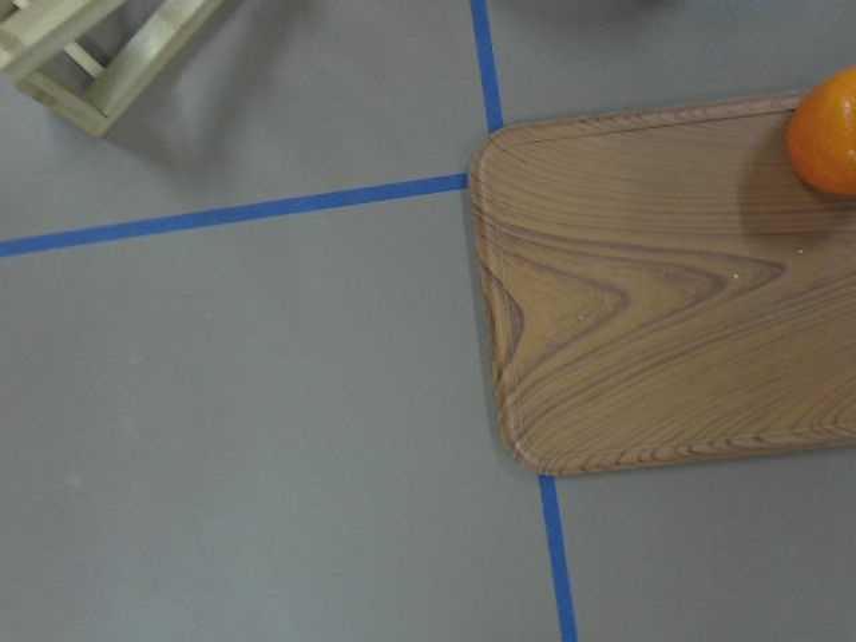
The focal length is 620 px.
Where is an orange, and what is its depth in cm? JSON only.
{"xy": [827, 130], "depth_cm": 33.7}
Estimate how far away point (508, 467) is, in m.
0.391
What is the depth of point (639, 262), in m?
0.378
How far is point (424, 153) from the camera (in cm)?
39.6
